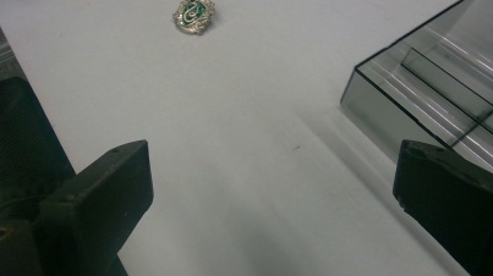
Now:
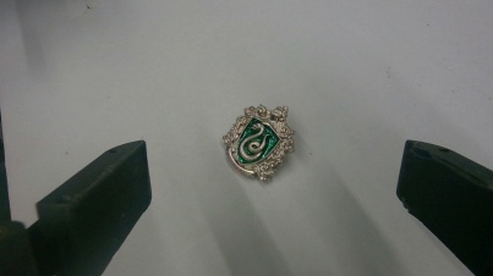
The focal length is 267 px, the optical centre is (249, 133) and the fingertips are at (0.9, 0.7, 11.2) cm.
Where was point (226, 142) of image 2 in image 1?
[175, 16]
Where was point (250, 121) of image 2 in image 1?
[188, 2]
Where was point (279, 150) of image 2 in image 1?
[206, 14]
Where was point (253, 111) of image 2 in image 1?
out of view
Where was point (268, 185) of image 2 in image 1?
[201, 35]
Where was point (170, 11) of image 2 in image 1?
out of view
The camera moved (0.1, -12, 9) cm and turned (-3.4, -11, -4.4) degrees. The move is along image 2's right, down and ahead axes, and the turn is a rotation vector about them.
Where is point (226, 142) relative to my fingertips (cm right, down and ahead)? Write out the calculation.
Same point in image 1: (175, 16)
Lens distortion: small
Without the rotation = (175, 16) rotated by (3.4, 11, 4.4) degrees = (236, -3)
Parallax in y = -3 − 142 = -145 px
Pixels from centre = -3 − 133 = -136 px
Depth = (focal length × move down − pixels from centre × move ahead) ÷ parallax = (267 × (-12) − (-136) × 9) ÷ (-145) = (-3204 − (-1224)) ÷ (-145) = -1980 ÷ (-145) = 13.7 cm
Right of the camera = (x − centre x) × depth ÷ focal length = (226 − 249) × 13.7 ÷ 267 = -1.2 cm
Down from the camera = (y − centre y) × depth ÷ focal length = (142 − 133) × 13.7 ÷ 267 = 0.5 cm
Offset = (right, down, depth) − fingertips = (-1.2, 0.5, 13.7) − (0.9, 0.7, 11.2) = (-2.1, -0.2, 2.5) cm
Between the fingers? no
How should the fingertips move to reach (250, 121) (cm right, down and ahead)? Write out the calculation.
Same point in image 1: (188, 2)
Lens distortion: small
Without the rotation = (188, 2) rotated by (3.4, 11, 4.4) degrees = (250, -18)
Parallax in y = -18 − 121 = -139 px
Pixels from centre = -18 − 133 = -151 px
Depth = (focal length × move down − pixels from centre × move ahead) ÷ parallax = (267 × (-12) − (-151) × 9) ÷ (-139) = (-3204 − (-1359)) ÷ (-139) = -1845 ÷ (-139) = 13.3 cm
Right of the camera = (x − centre x) × depth ÷ focal length = (250 − 249) × 13.3 ÷ 267 = 0.0 cm
Down from the camera = (y − centre y) × depth ÷ focal length = (121 − 133) × 13.3 ÷ 267 = -0.6 cm
Offset = (right, down, depth) − fingertips = (0.0, -0.6, 13.3) − (0.9, 0.7, 11.2) = (-0.9, -1.3, 2.1) cm
Between the fingers? no
